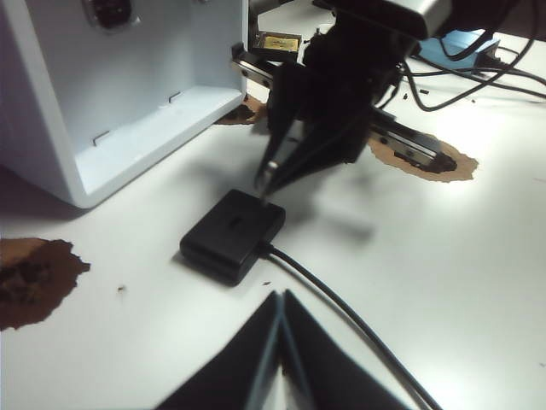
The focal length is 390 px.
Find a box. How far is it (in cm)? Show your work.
Pixel: (233, 235)
Edge pixels: (201, 270), (263, 202)
Span in pixels = √((263 − 201)² + (270 − 202)²) = 92 px
Actual span ≈ 7.3 cm
Depth = focal length × actual span / span in pixels = 390 × 7.3 / 92 = 30.9 cm
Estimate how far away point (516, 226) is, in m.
0.347
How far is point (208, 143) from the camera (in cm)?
40.1
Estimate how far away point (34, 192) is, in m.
0.347
